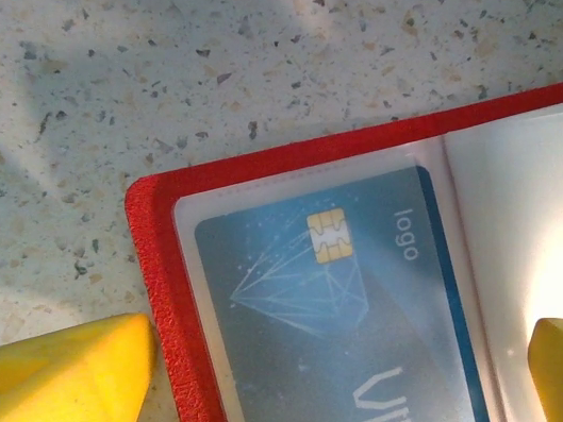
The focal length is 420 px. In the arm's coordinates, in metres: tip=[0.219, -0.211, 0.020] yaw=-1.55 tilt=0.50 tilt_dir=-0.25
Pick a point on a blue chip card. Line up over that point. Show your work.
Blue chip card: pixel (333, 291)
Going straight down, the gripper lands at: (340, 339)
Error right in the image ≈ -0.002 m
Error up in the image ≈ 0.011 m
Image right, in the arm's axes = (cos(yaw), sin(yaw)) = (cos(-1.55), sin(-1.55)) = (0.021, -1.000)
Image up, in the arm's axes = (-sin(yaw), cos(yaw)) = (1.000, 0.021)
Move = error right × image right + error up × image up = -0.002 × (0.021, -1.000) + 0.011 × (1.000, 0.021) = (0.011, 0.002) m
New position = tip + move = (0.219, -0.211) + (0.011, 0.002) = (0.230, -0.209) m
Length of the move = √(0.011² + 0.002²) = 0.011 m
Lined up before the move (within 0.02 m)? 0.011 < 0.02, so yes
